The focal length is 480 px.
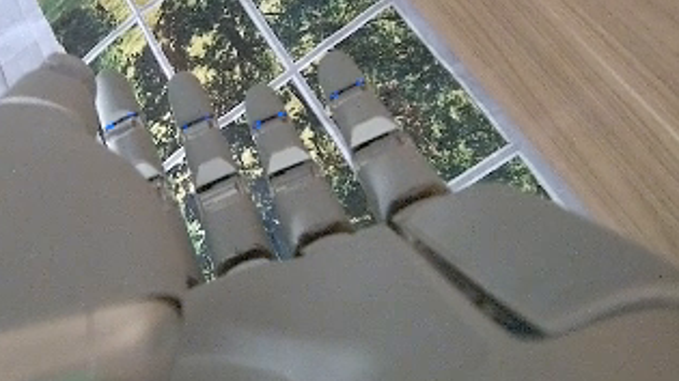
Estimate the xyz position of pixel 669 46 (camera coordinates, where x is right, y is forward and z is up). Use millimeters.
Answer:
(172, 327, 76)

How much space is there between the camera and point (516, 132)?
1.807ft

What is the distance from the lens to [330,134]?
22.64 inches

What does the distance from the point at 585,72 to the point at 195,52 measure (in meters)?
0.415

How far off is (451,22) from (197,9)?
31.3 centimetres

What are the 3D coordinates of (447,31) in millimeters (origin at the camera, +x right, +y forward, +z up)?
(103, 547, 154)

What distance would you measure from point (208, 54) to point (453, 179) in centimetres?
32.0

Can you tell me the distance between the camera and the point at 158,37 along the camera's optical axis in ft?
2.008

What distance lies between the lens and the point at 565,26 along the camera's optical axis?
1.271ft

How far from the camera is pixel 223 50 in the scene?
0.601m

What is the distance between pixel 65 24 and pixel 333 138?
430 mm

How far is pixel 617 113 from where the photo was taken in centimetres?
40.2

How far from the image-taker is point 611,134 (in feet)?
1.394

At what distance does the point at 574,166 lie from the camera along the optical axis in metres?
0.502

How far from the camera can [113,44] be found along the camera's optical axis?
0.617m

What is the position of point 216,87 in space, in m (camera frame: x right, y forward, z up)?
(-0.157, 0.596, 0.122)
